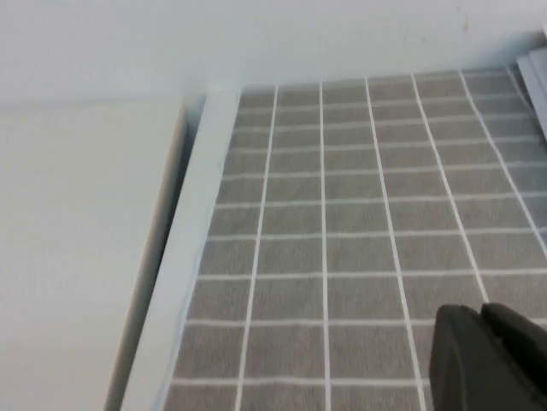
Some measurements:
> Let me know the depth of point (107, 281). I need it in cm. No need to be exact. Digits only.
40
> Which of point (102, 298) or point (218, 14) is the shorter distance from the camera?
point (102, 298)
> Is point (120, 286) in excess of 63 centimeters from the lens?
No
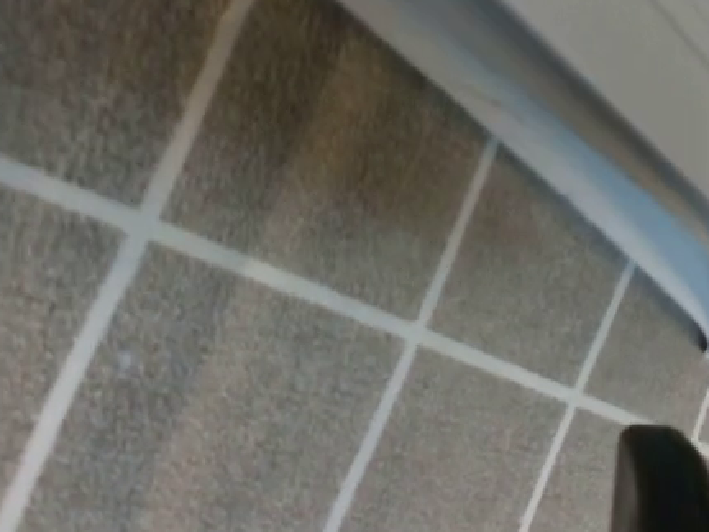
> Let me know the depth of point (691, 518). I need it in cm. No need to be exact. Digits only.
9
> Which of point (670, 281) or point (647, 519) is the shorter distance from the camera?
point (647, 519)
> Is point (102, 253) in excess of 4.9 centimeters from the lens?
Yes
